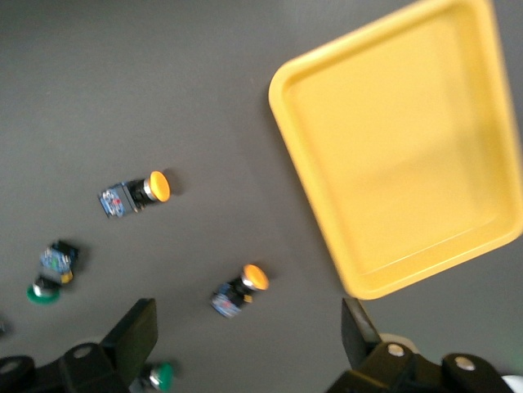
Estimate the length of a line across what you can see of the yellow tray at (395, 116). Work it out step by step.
True span ≈ 33.2 cm
Edge pixels: (368, 25), (464, 260)
Span in pixels = √((464 − 368)² + (260 − 25)²) = 254 px
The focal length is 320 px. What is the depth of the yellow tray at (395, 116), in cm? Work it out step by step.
Depth = focal length × true span / span in pixels = 320 × 33.2 / 254 = 41.8 cm
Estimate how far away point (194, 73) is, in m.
0.372
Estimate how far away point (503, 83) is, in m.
0.371
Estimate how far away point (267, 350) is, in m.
0.491
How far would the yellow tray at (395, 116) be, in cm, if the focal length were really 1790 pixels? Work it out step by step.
Depth = focal length × true span / span in pixels = 1790 × 33.2 / 254 = 234.0 cm
